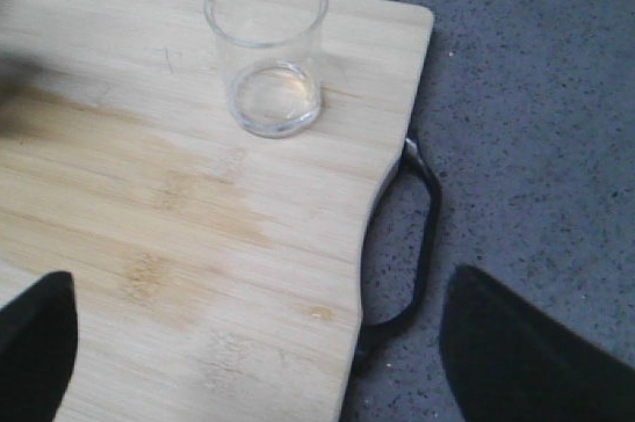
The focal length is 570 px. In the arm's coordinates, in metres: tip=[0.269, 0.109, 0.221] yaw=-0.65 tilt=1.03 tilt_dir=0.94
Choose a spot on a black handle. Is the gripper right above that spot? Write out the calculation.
Black handle: pixel (373, 334)
Going straight down, the gripper lands at: (281, 420)
Gap right in the picture ≈ 0.035 m
Gap up in the picture ≈ 0.029 m
Picture right, in the arm's axes = (cos(yaw), sin(yaw)) = (cos(-0.65), sin(-0.65)) = (0.796, -0.605)
Picture up, in the arm's axes = (-sin(yaw), cos(yaw)) = (0.605, 0.796)
Move = gap right × picture right + gap up × picture up = 0.035 × (0.796, -0.605) + 0.029 × (0.605, 0.796) = (0.045, 0.002) m
Goal = tip + move = (0.269, 0.109) + (0.045, 0.002) = (0.314, 0.111) m
Length of the move = √(0.045² + 0.002²) = 0.045 m
Lined up (within 0.02 m)? 0.045 ≥ 0.02, so no
